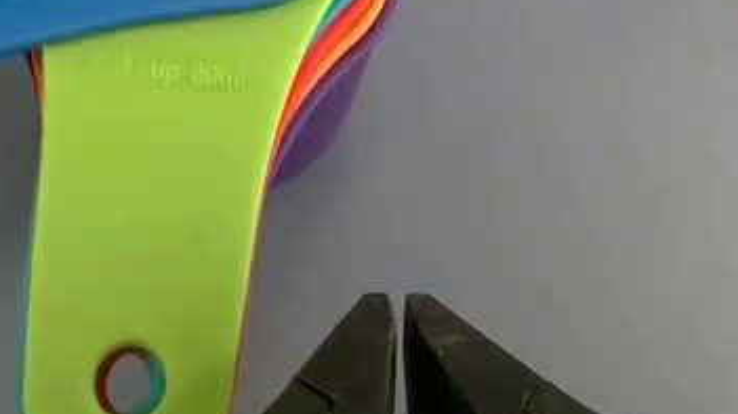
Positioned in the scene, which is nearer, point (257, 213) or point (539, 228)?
point (257, 213)

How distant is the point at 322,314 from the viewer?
16.7cm

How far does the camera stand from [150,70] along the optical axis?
111 millimetres

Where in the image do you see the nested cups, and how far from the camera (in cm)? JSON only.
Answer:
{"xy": [230, 30], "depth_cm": 11.8}

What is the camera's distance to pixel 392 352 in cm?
8.5

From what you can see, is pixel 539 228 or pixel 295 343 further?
pixel 539 228

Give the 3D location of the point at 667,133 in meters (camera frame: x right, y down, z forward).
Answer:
(0.095, -0.024, 0.223)

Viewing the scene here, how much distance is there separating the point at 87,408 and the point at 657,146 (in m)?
0.18

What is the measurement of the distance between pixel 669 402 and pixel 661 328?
0.02 m

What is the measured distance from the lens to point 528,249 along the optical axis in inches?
7.46

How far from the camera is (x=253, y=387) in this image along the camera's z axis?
0.15 metres

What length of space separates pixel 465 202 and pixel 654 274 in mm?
57

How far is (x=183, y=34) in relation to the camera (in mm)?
116

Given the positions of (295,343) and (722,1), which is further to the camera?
(722,1)

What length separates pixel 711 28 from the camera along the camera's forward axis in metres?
0.26

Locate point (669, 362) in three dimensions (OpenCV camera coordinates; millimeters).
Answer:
(78, 41, 181)

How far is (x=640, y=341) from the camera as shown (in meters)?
0.18

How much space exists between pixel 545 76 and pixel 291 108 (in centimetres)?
12.7
